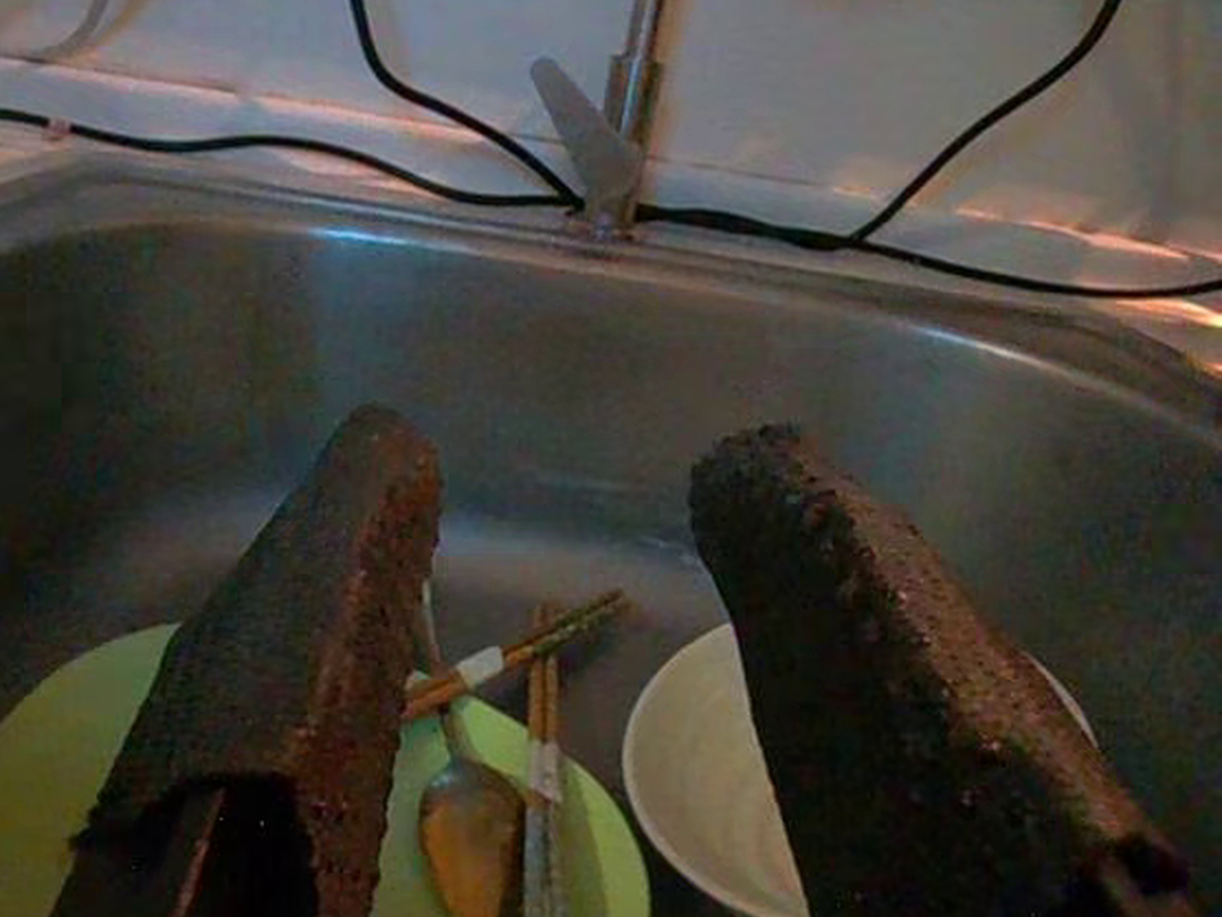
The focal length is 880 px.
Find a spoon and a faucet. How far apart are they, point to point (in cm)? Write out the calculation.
Spoon: at (471, 805), depth ≈ 33.4 cm
Faucet: at (609, 139), depth ≈ 41.7 cm
Offset across the image ≈ 28.3 cm
Depth offset = 41.7 - 33.4 = 8.3 cm
Total distance = sqrt(offset across the image^2 + depth offset^2) = sqrt(28.3^2 + 8.3^2) = 29.5 cm
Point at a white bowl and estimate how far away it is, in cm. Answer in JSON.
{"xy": [691, 759], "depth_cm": 35.9}
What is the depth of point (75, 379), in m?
0.363
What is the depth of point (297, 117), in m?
0.497
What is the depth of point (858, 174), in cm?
50.9
